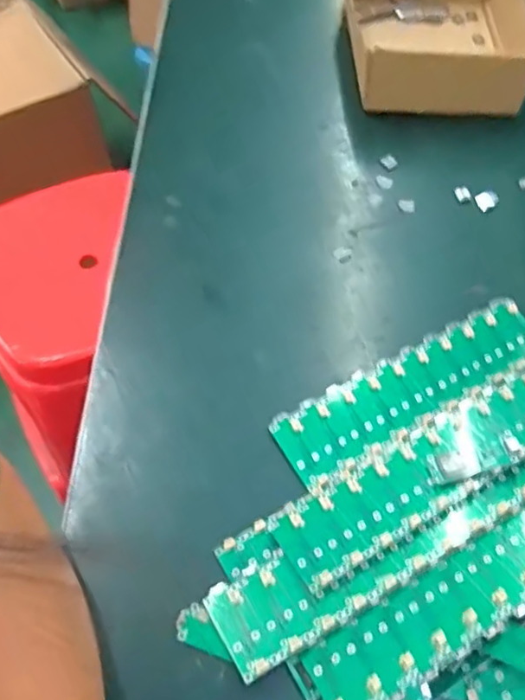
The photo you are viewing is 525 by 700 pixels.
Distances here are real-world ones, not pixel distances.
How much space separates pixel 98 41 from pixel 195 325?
1.799 m

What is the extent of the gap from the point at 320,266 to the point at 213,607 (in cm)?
24.4

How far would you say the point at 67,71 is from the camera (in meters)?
1.088

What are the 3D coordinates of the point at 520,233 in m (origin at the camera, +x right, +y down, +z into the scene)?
(0.190, -0.085, 0.467)

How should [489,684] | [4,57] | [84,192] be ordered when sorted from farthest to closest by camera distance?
1. [4,57]
2. [84,192]
3. [489,684]

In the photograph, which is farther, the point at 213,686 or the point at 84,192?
the point at 84,192

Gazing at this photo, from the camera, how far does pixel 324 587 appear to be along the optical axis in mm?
324

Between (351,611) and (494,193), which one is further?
(494,193)

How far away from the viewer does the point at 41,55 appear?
3.607ft

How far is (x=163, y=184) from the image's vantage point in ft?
1.671

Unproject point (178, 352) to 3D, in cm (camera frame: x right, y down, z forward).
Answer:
(-5.2, 0.4, 43.5)

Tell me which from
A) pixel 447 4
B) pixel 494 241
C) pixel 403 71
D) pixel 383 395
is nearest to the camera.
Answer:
pixel 383 395

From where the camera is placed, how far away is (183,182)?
0.510 m

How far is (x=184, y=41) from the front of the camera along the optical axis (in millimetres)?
591

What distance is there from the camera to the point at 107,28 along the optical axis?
196.9 centimetres

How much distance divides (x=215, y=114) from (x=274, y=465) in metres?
0.307

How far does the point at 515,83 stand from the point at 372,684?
44.7 cm

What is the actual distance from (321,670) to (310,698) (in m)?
0.016

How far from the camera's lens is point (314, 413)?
0.393 m

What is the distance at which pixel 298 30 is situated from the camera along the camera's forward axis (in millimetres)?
614

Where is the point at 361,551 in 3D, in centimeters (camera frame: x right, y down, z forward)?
(5.2, 10.6, 32.8)

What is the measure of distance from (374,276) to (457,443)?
0.145 m
